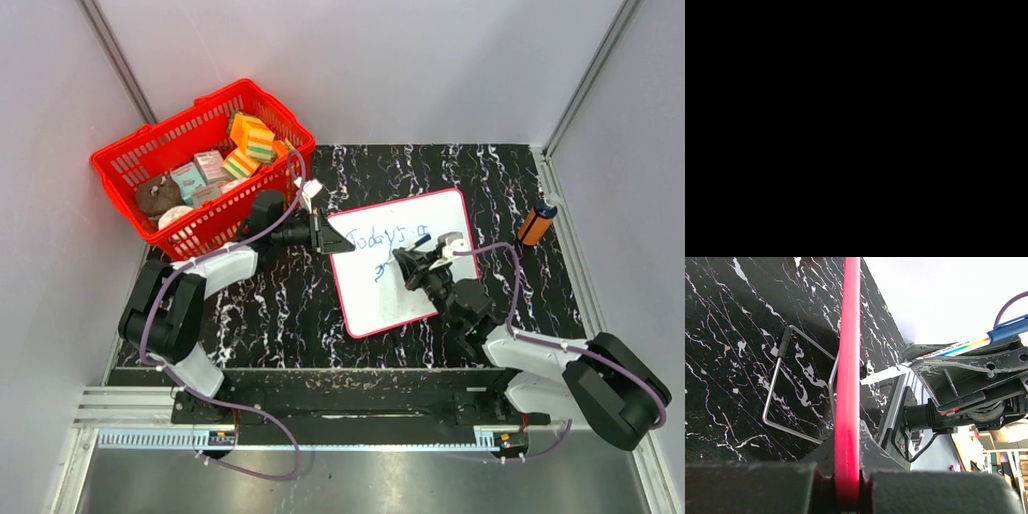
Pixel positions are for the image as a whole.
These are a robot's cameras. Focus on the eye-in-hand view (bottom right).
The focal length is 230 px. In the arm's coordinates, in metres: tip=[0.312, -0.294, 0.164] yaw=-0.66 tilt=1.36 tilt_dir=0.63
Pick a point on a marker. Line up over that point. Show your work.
Marker: pixel (958, 347)
Going straight down, the gripper lands at: (733, 445)
Offset right in the image ≈ 0.085 m
Offset up in the image ≈ 0.081 m
Image right, in the arm's axes = (cos(yaw), sin(yaw)) = (cos(-0.66), sin(-0.66)) = (0.790, -0.613)
Image up, in the arm's axes = (-sin(yaw), cos(yaw)) = (0.613, 0.790)
Move = offset right × image right + offset up × image up = 0.085 × (0.790, -0.613) + 0.081 × (0.613, 0.790) = (0.117, 0.012) m
Goal = tip + move = (0.312, -0.294) + (0.117, 0.012) = (0.429, -0.282) m
Length of the move = √(0.117² + 0.012²) = 0.118 m
Lined up to begin with (within 0.02 m)? 0.118 ≥ 0.02, so no
